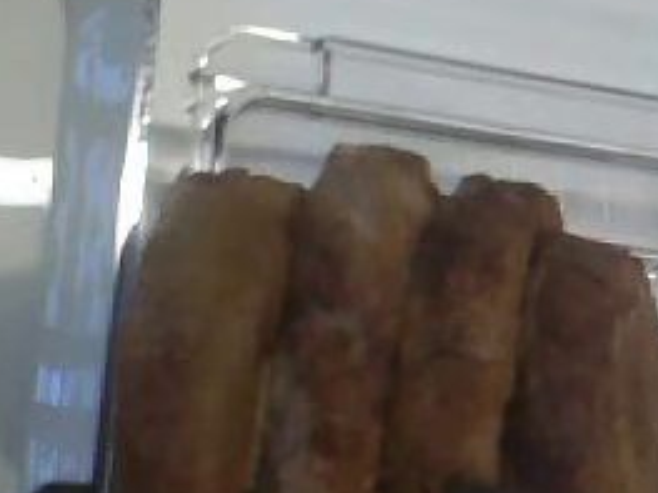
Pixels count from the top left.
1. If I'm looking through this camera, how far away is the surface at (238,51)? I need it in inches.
9.2 inches.
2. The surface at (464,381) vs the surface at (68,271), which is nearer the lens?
The surface at (464,381).
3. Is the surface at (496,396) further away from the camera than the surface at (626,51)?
Nope.
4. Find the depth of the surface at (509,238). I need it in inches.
6.8 inches.
